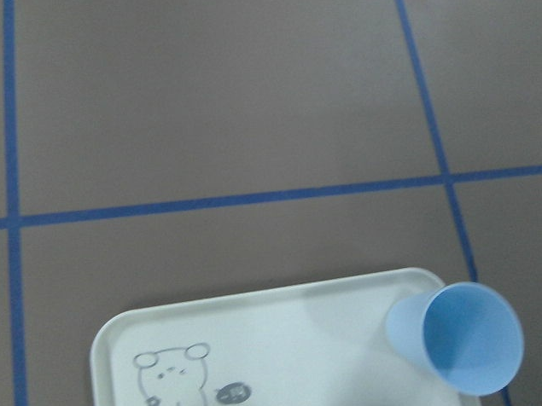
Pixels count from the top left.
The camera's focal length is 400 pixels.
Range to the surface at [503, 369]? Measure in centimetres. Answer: 27.8cm.
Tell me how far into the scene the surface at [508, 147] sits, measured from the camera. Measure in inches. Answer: 16.3in.
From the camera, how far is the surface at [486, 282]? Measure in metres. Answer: 0.374m.
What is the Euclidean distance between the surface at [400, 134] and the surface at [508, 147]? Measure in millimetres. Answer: 118mm.
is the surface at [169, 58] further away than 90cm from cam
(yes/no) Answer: No.
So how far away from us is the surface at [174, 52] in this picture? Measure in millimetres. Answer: 388mm.
